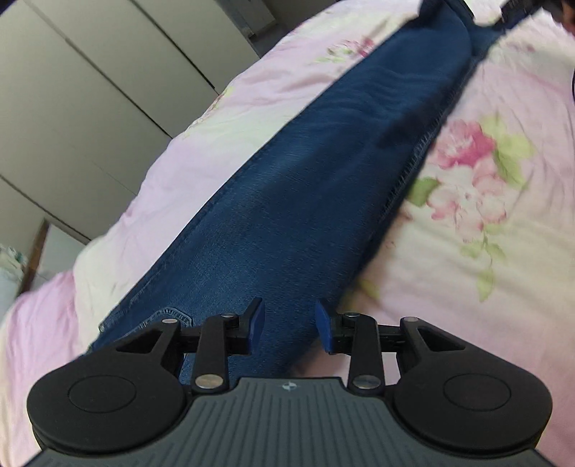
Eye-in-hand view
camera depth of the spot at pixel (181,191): 44.6 centimetres
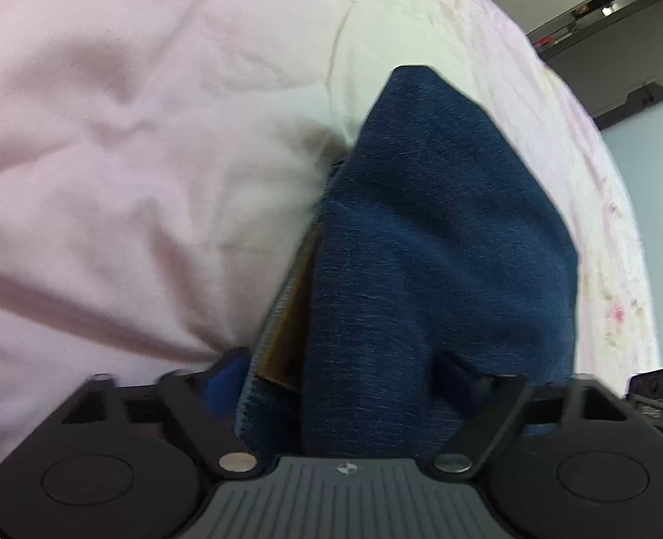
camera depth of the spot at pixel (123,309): 11.2 centimetres
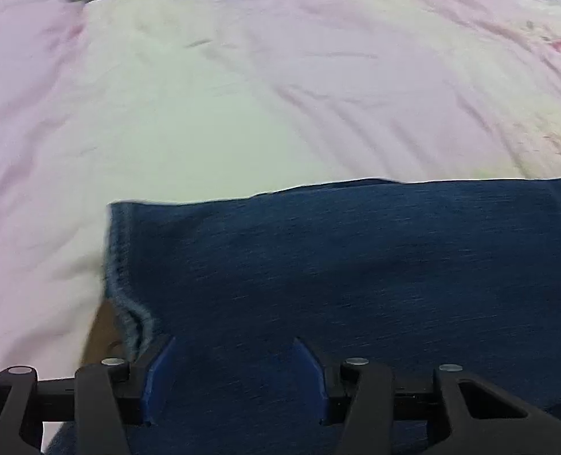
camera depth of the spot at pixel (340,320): 25.9 centimetres
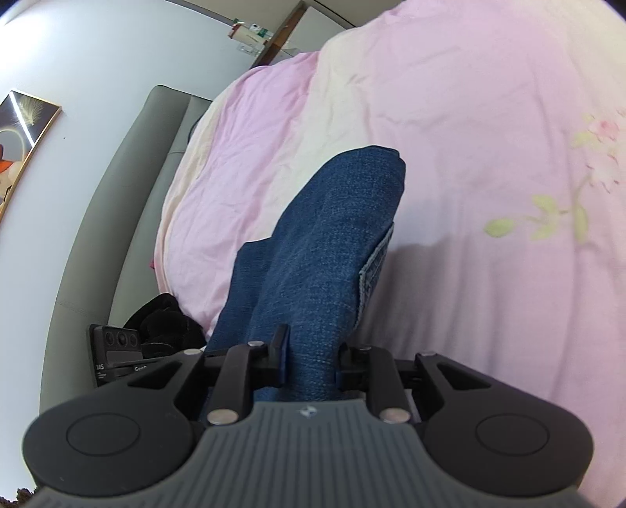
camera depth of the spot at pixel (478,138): 18.6 centimetres
